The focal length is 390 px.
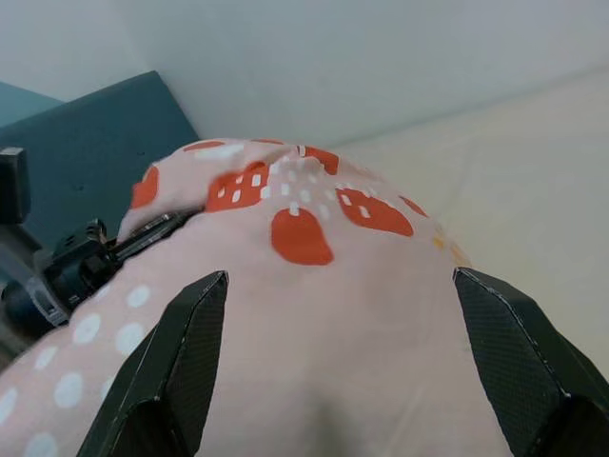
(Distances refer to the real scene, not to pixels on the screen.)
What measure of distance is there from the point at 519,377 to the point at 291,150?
10.23 inches

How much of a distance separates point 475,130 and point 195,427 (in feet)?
2.80

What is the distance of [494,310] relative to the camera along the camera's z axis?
0.297 ft

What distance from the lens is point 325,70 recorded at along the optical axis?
0.89 metres

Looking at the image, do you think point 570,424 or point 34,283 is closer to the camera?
point 570,424

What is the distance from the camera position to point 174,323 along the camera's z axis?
82mm

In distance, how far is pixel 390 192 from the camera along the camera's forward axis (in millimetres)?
335

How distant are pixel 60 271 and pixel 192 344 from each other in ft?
0.68

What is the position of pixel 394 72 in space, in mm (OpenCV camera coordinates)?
(195, -330, 841)

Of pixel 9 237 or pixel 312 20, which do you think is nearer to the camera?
pixel 9 237

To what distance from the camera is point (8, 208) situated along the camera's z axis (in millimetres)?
229

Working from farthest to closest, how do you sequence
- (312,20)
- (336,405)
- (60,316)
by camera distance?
(312,20)
(60,316)
(336,405)

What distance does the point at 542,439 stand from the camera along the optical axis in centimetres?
7.3

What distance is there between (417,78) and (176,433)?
879 mm

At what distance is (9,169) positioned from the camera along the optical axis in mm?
222

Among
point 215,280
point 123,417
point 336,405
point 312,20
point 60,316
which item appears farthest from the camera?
point 312,20

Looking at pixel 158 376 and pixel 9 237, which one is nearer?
pixel 158 376

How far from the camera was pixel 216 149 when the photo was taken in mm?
320

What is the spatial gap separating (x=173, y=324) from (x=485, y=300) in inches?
2.90

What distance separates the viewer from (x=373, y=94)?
0.88 meters

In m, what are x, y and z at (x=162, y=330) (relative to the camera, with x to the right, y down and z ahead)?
(-0.030, 0.022, 0.081)

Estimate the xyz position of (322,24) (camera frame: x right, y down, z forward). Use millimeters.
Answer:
(37, -439, 845)

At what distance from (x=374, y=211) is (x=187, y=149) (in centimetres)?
16.9
